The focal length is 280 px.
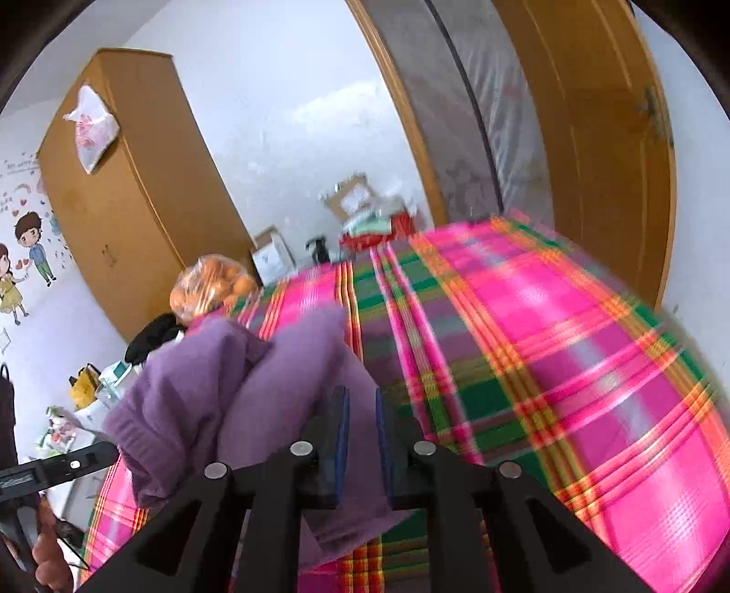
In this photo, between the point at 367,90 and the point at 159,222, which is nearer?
the point at 159,222

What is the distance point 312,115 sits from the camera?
3.390 feet

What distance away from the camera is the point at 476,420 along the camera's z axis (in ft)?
0.60

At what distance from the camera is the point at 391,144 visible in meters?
1.10

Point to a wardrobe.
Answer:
(128, 205)

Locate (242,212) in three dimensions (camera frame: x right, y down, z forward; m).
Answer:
(-0.644, -0.586, 1.347)

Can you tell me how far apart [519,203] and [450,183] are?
0.47 meters

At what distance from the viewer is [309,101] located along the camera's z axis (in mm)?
990

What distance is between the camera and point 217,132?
106.5 centimetres

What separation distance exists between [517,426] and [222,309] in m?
0.59

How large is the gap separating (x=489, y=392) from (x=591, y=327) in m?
0.12

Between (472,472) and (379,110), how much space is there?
1.36 metres

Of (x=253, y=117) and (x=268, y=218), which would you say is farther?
(x=268, y=218)

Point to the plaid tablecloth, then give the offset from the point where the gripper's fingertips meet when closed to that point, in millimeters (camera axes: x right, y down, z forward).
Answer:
(570, 342), offset (183, -17, 67)

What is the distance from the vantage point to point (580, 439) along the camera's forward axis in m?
0.13

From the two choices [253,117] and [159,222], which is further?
[253,117]

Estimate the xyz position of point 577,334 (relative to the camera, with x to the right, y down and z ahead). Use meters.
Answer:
(0.195, 0.013, 0.198)

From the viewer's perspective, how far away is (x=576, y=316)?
0.21 m

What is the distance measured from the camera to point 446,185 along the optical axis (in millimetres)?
1419
